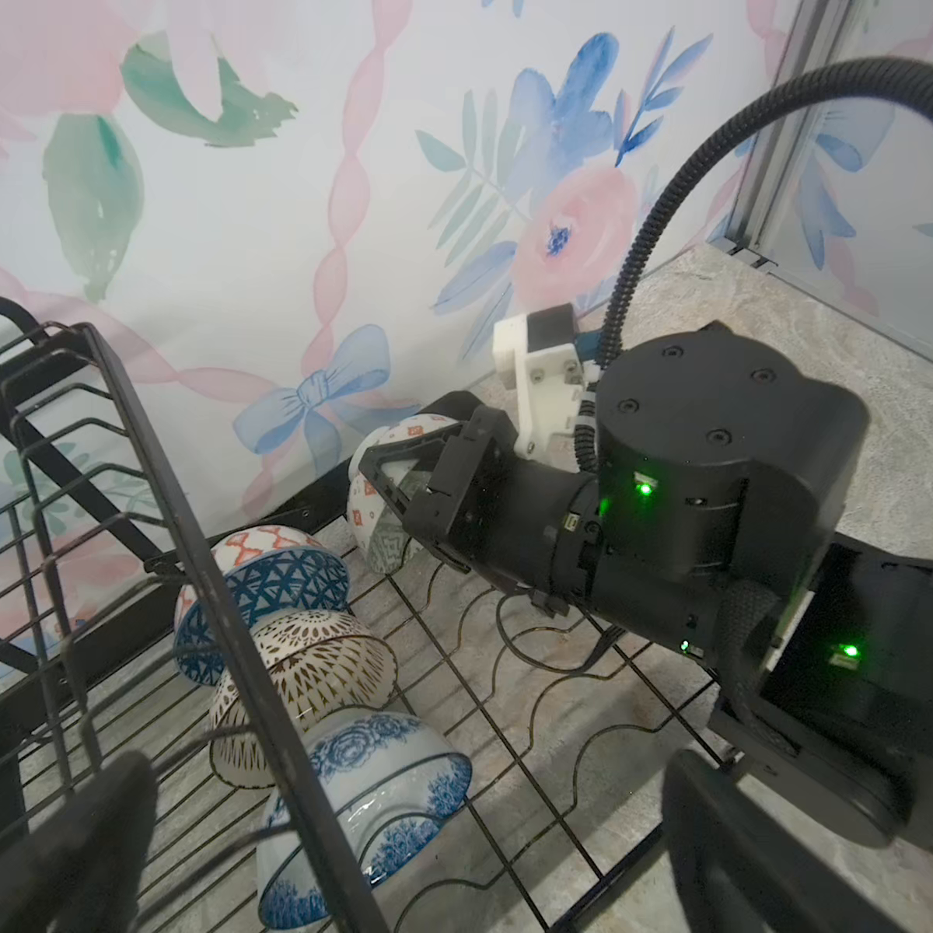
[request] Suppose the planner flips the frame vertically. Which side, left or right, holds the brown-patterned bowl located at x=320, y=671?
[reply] Left.
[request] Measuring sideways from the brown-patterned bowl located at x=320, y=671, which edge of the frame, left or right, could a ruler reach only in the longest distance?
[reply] Right.
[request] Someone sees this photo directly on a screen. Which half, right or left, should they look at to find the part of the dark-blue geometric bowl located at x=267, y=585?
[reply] Left.
